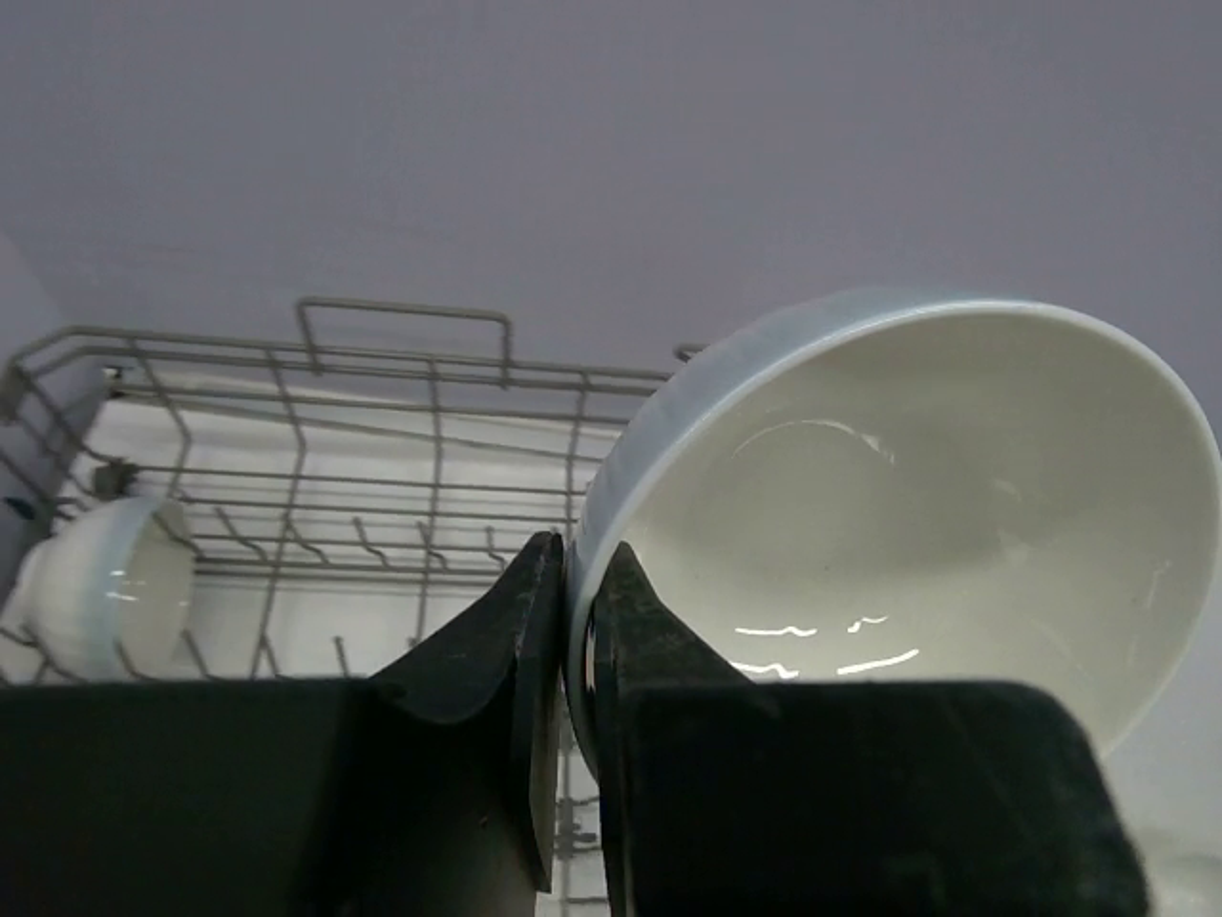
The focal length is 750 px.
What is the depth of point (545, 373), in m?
0.63
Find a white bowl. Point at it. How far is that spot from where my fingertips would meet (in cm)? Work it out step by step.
Where the fingertips would meet: pixel (586, 550), depth ~ 14.9 cm
White bowl: pixel (107, 583), depth ~ 42.6 cm
Ahead = object depth - fingertip depth = 42.6 - 14.9 = 27.7 cm
Right of the fingertips ~ -28.7 cm
Down from the fingertips ~ 5.0 cm
Straight-line distance = sqrt(ahead**2 + right**2 + down**2) = sqrt(27.7**2 + (-28.7)**2 + 5.0**2) = 40.2 cm
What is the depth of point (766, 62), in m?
0.40
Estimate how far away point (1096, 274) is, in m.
0.51
